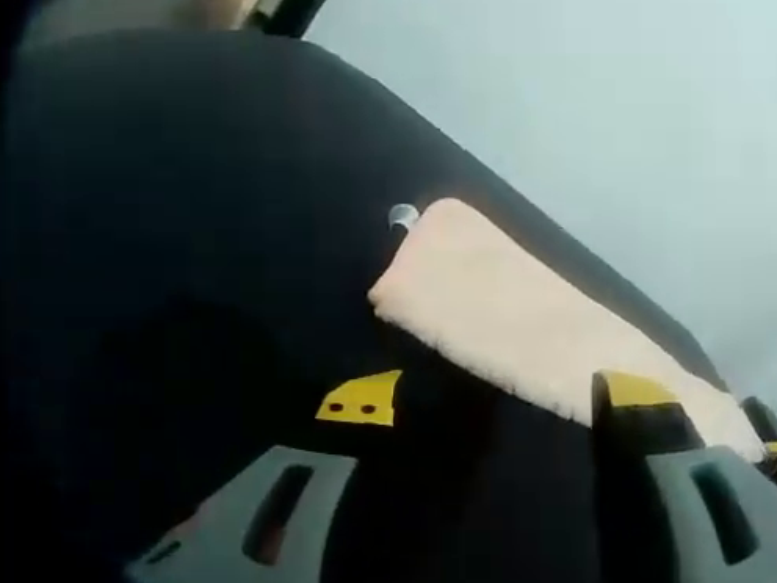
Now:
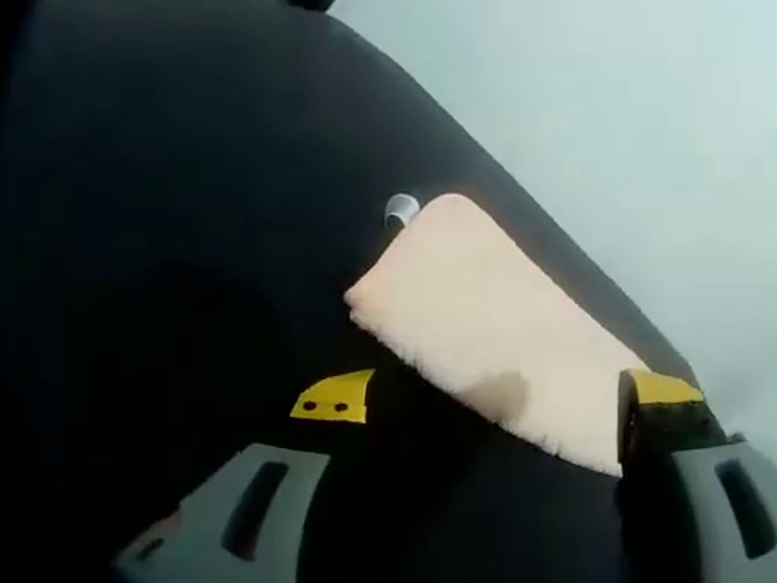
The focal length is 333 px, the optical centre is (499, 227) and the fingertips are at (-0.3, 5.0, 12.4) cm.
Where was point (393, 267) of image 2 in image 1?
[406, 267]
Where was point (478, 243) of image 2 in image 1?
[478, 241]
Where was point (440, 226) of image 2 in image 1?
[441, 228]
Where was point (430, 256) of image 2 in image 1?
[436, 254]
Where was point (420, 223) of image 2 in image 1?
[423, 226]
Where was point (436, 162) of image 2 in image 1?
[429, 171]
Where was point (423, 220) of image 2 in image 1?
[425, 223]
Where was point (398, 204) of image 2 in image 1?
[399, 213]
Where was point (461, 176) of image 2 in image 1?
[453, 182]
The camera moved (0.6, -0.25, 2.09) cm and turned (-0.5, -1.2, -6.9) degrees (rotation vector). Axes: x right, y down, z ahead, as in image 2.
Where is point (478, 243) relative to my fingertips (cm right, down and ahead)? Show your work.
Same point in image 1: (478, 241)
Lens distortion: small
With the camera's turn undone = (478, 241) rotated by (0.5, 1.2, 6.9) degrees = (484, 236)
Shift in y = 236 - 243 = -7 px, too small to triangulate
Estimated depth ≈ 24.6 cm
Right of the camera = (x - centre x) × depth / focal length = (478 - 499) × 24.6 / 333 = -1.6 cm
Down from the camera = (y - centre y) × depth / focal length = (243 - 227) × 24.6 / 333 = 1.2 cm
Offset = (right, down, depth) - fingertips = (-1.6, 1.2, 24.6) - (-0.3, 5.0, 12.4) = (-1.3, -3.8, 12.2) cm
Between the fingers? no
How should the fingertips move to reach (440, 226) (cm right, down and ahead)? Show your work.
Same point in image 1: (441, 228)
Lens distortion: small
With the camera's turn undone = (441, 228) rotated by (0.5, 1.2, 6.9) degrees = (449, 219)
Shift in x = 449 - 440 = 9 px, too small to triangulate
Estimated depth ≈ 22.1 cm
Right of the camera = (x - centre x) × depth / focal length = (440 - 499) × 22.1 / 333 = -3.9 cm
Down from the camera = (y - centre y) × depth / focal length = (226 - 227) × 22.1 / 333 = -0.1 cm
Offset = (right, down, depth) - fingertips = (-3.9, -0.1, 22.1) - (-0.3, 5.0, 12.4) = (-3.6, -5.1, 9.7) cm
Between the fingers? no
